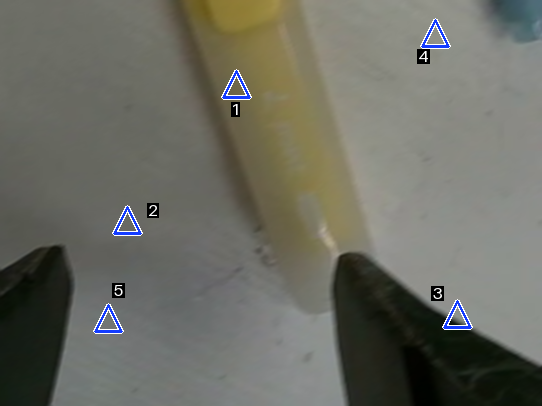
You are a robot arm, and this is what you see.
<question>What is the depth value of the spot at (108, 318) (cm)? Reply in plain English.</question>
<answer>Depth: 18.4 cm.</answer>
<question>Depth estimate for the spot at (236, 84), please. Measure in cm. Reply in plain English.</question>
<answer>Roughly 15.6 cm.</answer>
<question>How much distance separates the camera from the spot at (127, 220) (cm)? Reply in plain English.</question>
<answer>The camera is 17.5 cm from the spot at (127, 220).</answer>
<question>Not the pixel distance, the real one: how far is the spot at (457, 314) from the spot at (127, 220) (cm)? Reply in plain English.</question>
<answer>The distance is about 9.4 cm.</answer>
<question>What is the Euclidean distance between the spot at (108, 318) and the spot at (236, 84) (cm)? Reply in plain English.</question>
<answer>roughly 7.2 cm</answer>
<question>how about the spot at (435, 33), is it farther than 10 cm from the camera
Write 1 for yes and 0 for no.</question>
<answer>1</answer>
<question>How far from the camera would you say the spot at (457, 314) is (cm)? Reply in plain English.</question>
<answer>About 20.0 cm.</answer>
